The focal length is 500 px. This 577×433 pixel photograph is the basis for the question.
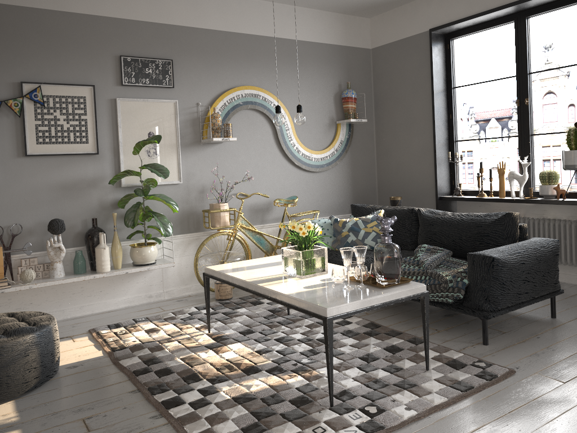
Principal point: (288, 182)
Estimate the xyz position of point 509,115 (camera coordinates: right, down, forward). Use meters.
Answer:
(16.83, -5.12, 38.03)

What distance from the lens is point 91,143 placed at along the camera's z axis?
437 centimetres

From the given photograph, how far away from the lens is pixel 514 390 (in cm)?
256

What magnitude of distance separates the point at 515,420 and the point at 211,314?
249 cm

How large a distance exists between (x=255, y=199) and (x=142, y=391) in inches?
110

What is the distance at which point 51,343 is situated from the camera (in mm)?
2942

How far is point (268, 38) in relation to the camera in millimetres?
5405

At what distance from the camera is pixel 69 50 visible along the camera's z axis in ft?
14.1

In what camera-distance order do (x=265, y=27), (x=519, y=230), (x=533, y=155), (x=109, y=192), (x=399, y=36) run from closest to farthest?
(x=519, y=230) → (x=109, y=192) → (x=533, y=155) → (x=265, y=27) → (x=399, y=36)

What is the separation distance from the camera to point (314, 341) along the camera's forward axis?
3.35 metres

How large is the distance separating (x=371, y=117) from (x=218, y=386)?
13.9ft

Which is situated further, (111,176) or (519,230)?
(111,176)

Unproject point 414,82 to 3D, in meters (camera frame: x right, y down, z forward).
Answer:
(1.44, -1.14, 5.69)

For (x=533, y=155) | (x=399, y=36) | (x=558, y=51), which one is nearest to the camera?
(x=533, y=155)

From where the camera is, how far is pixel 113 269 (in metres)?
4.32

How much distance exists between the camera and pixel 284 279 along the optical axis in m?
3.08

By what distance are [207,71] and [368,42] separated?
2.27 m

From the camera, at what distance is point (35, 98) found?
411cm

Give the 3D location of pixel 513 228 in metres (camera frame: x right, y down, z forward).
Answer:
(1.67, 0.34, 3.71)

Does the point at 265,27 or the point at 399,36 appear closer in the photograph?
the point at 265,27

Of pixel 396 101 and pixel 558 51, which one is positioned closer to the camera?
pixel 396 101

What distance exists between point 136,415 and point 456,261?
7.65 ft

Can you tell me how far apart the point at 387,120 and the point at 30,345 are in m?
4.54
